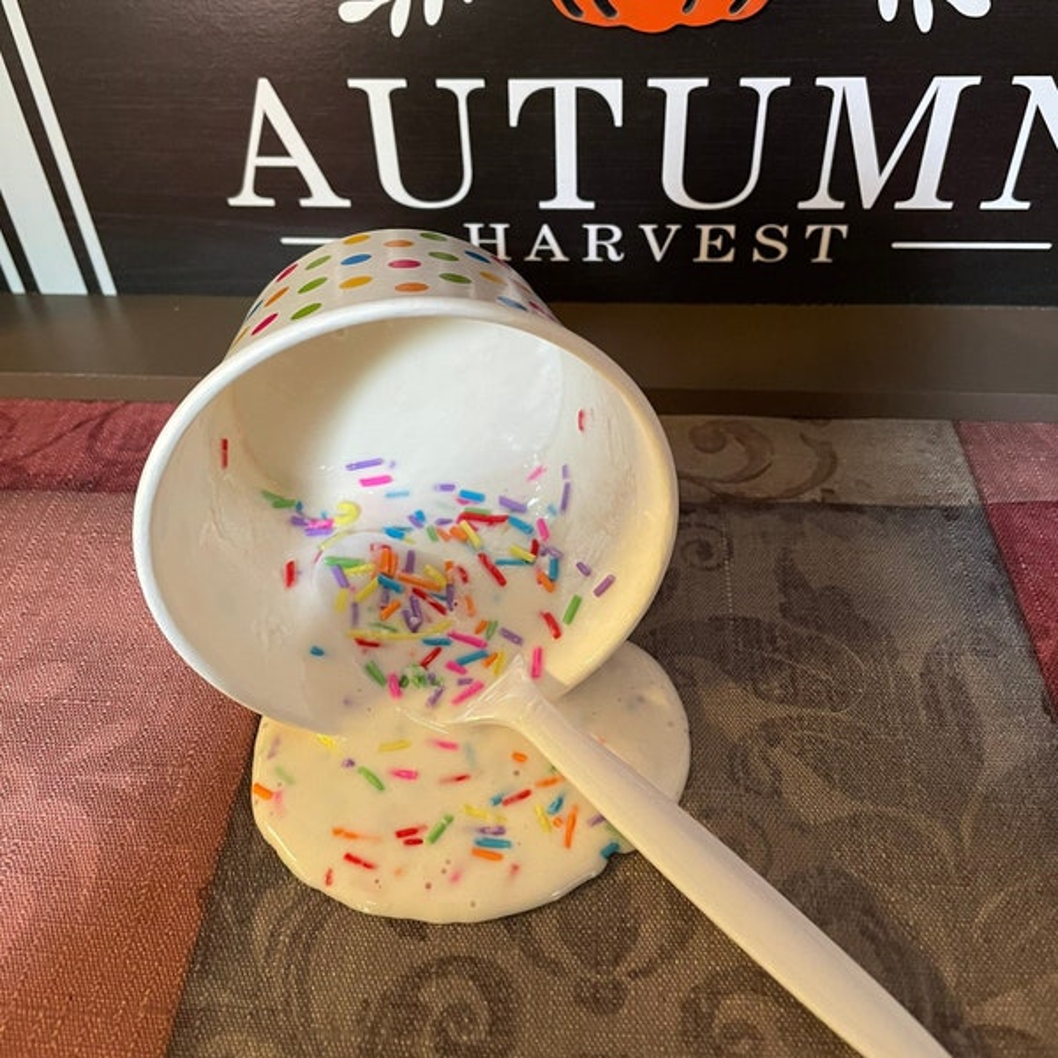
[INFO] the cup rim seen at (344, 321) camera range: 11.1in
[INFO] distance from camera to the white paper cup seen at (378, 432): 13.8in
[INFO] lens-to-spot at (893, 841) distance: 12.2in
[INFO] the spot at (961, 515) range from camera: 14.5in
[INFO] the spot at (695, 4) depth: 14.4in
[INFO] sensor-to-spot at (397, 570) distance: 13.6in
